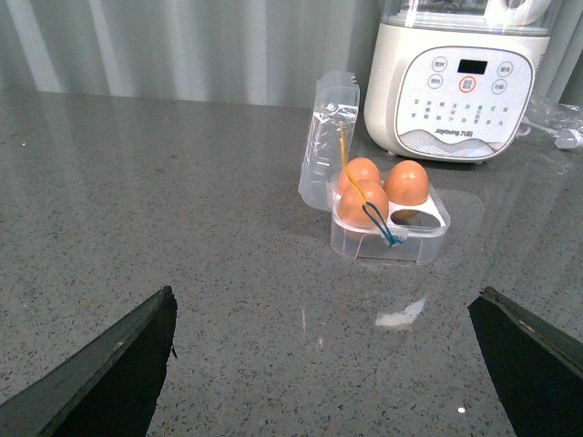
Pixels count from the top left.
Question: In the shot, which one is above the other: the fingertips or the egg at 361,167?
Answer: The egg at 361,167

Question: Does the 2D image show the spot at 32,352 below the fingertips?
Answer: Yes

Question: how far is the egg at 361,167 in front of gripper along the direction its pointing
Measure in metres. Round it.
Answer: Roughly 0.23m

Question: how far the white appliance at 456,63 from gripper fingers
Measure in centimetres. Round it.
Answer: Roughly 42cm

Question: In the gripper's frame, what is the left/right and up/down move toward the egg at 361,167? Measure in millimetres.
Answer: Right: 55mm and down: 51mm

